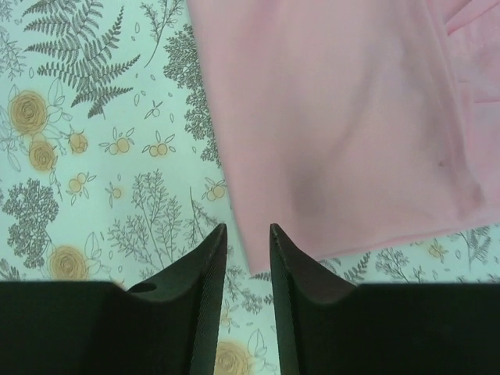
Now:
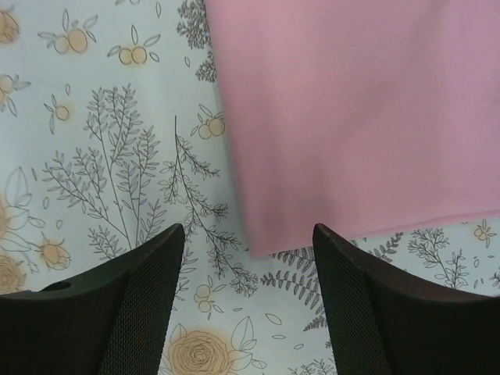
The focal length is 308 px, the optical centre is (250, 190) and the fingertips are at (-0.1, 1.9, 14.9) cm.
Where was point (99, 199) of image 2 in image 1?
[145, 249]
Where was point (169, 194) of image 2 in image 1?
[191, 242]
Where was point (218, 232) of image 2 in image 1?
[228, 266]
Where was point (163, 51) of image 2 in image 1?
[178, 145]
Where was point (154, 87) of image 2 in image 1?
[174, 169]
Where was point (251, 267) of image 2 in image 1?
[256, 291]
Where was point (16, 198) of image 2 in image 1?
[91, 253]
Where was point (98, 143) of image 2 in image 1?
[141, 211]
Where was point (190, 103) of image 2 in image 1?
[199, 177]
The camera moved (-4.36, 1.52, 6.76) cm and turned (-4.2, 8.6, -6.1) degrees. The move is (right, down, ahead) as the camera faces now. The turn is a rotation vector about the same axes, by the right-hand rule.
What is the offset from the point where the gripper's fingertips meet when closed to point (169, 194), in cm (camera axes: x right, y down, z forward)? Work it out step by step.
Same point in image 1: (191, 242)
Lens distortion: small
Without the rotation = (191, 242) rotated by (4.2, -8.6, 6.1) degrees = (138, 211)
Parallax in x = 138 - 169 = -31 px
Pixels from centre = 138 - 250 = -112 px
Depth = (focal length × move right - pixels from centre × move ahead) / parallax = (308 × (-4.36) - (-112) × 6.76) / (-31) = (-1342.88 - (-757.12)) / (-31) = -585.76 / (-31) = 18.9 cm
Right of the camera = (x - centre x) × depth / focal length = (169 - 250) × 18.9 / 308 = -5.0 cm
Down from the camera = (y - centre y) × depth / focal length = (194 - 190) × 18.9 / 308 = 0.2 cm
From the fingertips = (right, down, depth) - fingertips = (-5.0, 0.2, 18.9) - (-0.1, 1.9, 14.9) = (-4.9, -1.7, 4.0) cm
Between the fingers? no
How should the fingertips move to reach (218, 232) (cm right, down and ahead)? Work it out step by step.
Same point in image 1: (228, 266)
Lens distortion: small
Without the rotation = (228, 266) rotated by (4.2, -8.6, 6.1) degrees = (175, 239)
Parallax in x = 175 - 218 = -43 px
Pixels from centre = 175 - 250 = -75 px
Depth = (focal length × move right - pixels from centre × move ahead) / parallax = (308 × (-4.36) - (-75) × 6.76) / (-43) = (-1342.88 - (-507)) / (-43) = -835.88 / (-43) = 19.4 cm
Right of the camera = (x - centre x) × depth / focal length = (218 - 250) × 19.4 / 308 = -2.0 cm
Down from the camera = (y - centre y) × depth / focal length = (232 - 190) × 19.4 / 308 = 2.6 cm
From the fingertips = (right, down, depth) - fingertips = (-2.0, 2.6, 19.4) - (-0.1, 1.9, 14.9) = (-1.9, 0.7, 4.5) cm
Between the fingers? no
